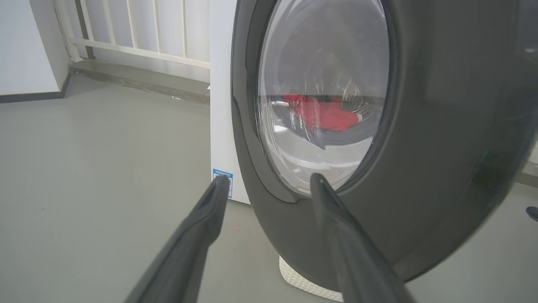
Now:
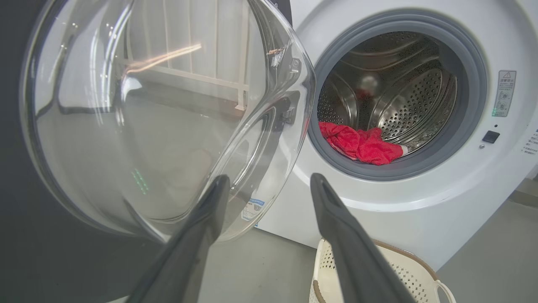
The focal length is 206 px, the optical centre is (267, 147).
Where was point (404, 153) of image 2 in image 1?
[359, 120]
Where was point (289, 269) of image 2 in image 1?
[261, 232]
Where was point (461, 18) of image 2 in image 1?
out of view
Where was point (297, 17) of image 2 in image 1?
out of view
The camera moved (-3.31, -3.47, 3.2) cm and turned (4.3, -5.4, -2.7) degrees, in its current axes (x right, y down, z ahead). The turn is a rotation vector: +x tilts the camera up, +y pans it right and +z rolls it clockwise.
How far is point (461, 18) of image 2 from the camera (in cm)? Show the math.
Match in image 1: out of view, so can't triangulate
Estimated depth ≈ 31.4 cm
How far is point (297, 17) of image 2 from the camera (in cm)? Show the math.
Match in image 1: out of view, so can't triangulate
Estimated depth ≈ 36.9 cm
